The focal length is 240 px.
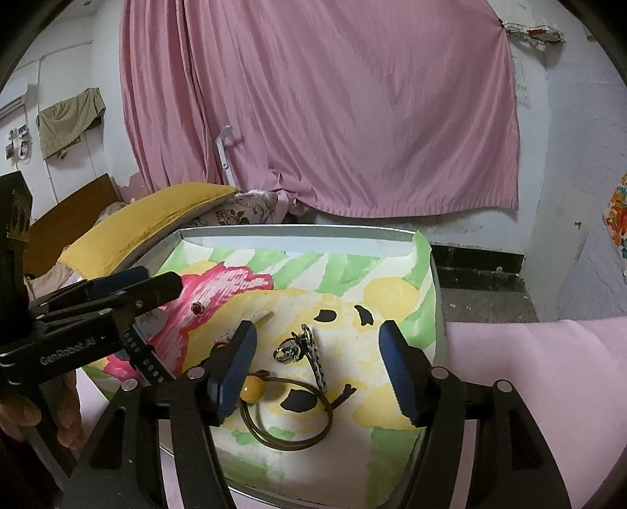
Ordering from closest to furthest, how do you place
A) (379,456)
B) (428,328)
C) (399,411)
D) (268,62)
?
(379,456), (399,411), (428,328), (268,62)

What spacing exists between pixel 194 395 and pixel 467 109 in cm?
121.3

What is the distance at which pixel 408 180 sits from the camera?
105.8cm

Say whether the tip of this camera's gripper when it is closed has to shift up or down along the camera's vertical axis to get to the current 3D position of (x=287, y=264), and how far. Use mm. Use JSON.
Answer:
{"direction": "up", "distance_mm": 37}

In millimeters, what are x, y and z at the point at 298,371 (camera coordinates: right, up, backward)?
(-12, -76, -160)

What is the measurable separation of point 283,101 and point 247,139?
316 mm

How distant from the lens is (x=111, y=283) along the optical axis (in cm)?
13.7

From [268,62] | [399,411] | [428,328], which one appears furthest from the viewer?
[268,62]

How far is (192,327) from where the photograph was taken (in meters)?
0.206

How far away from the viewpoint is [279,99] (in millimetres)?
988

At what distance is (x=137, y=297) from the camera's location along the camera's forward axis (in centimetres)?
11.2

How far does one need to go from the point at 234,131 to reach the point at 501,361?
145.9 cm

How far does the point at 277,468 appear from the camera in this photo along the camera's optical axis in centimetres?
9.9

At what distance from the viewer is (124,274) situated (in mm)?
150

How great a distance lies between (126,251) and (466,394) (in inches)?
25.12

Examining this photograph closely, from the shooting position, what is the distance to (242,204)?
88.8 cm

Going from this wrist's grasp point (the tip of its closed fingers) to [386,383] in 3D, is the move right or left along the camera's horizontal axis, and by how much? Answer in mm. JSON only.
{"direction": "right", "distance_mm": 46}

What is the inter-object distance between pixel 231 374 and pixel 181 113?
1.620 metres

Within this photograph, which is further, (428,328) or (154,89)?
(154,89)

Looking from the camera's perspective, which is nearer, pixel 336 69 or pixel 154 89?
pixel 336 69

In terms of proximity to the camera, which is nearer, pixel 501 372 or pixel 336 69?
pixel 501 372

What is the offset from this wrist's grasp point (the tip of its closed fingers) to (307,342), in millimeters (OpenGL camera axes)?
(-7, -22, -43)

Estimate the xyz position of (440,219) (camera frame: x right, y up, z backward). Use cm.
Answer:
(65.7, 23.8, -112.9)

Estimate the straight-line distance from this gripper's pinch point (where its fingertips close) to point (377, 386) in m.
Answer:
0.061

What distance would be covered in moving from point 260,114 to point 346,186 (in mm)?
600

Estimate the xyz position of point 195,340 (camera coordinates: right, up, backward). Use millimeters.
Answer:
(-109, -69, -193)

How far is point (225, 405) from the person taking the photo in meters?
0.067
